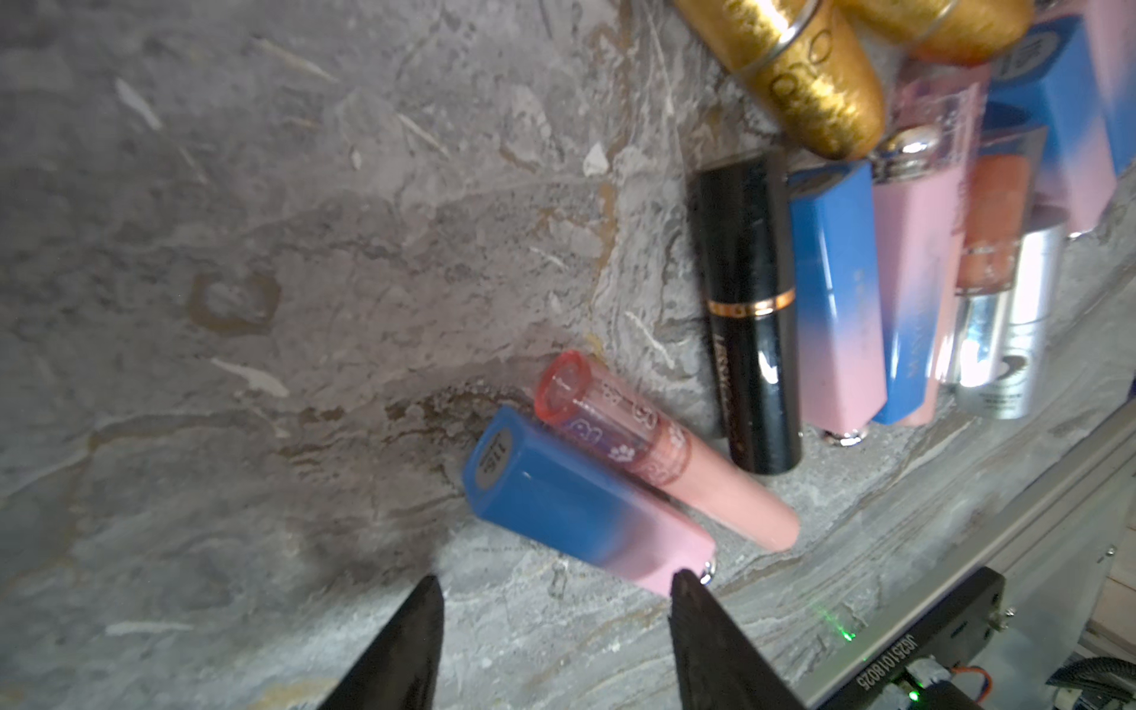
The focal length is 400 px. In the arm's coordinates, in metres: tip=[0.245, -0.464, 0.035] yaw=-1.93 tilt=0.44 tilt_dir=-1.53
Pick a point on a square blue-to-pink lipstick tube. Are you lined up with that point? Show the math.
Square blue-to-pink lipstick tube: at (584, 517)
Spot straight below the gripper: (532, 538)
Gap right in the image ≈ 0.006 m
Gap up in the image ≈ 0.017 m
Image right, in the arm's axes = (cos(yaw), sin(yaw)) = (cos(-1.93), sin(-1.93)) = (-0.352, -0.936)
Image up, in the arm's axes = (-sin(yaw), cos(yaw)) = (0.936, -0.352)
Move = gap right * image right + gap up * image up = 0.006 * (-0.352, -0.936) + 0.017 * (0.936, -0.352) = (0.014, -0.012) m
New position = tip + move = (0.245, -0.464) + (0.014, -0.012) = (0.259, -0.476) m
Distance to move = sqrt(0.014^2 + (-0.012)^2) = 0.018 m
Lined up (within 0.02 m)? 0.018 < 0.02, so yes
